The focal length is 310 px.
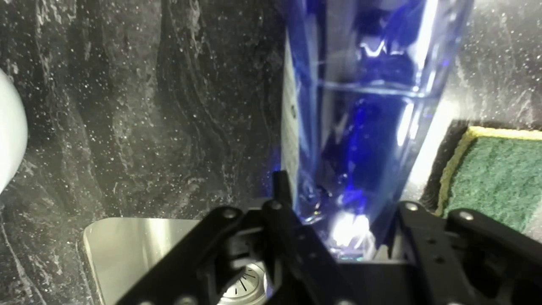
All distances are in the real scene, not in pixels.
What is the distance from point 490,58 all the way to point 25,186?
1.114ft

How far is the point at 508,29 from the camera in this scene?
188 millimetres

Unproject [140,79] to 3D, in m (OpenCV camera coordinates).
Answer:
(-0.084, -0.048, 0.201)

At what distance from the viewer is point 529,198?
23.1 cm

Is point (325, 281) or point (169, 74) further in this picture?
point (169, 74)

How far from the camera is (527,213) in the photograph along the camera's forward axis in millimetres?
236

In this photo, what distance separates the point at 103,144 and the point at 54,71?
0.055 metres

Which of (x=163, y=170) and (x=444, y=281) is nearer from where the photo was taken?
(x=444, y=281)

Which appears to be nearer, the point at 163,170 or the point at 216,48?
the point at 216,48

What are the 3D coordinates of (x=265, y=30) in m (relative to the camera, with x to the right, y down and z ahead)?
(-0.003, -0.075, 0.187)

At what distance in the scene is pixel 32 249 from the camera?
269mm

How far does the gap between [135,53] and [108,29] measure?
0.019 m

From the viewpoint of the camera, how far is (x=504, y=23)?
0.187 m

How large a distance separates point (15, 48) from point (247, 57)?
14.1cm

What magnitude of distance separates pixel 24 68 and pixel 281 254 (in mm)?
204

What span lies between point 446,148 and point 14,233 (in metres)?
0.352

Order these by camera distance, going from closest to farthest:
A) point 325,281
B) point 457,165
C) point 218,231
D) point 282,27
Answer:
1. point 325,281
2. point 218,231
3. point 282,27
4. point 457,165

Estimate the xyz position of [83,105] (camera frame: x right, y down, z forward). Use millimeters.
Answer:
(-126, -32, 208)

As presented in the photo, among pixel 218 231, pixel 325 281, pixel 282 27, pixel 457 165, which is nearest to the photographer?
pixel 325 281

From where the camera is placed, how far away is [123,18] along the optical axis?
7.19 inches

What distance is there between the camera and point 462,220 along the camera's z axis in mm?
117

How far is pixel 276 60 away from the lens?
19.6cm

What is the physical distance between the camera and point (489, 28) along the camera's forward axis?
18.8 cm
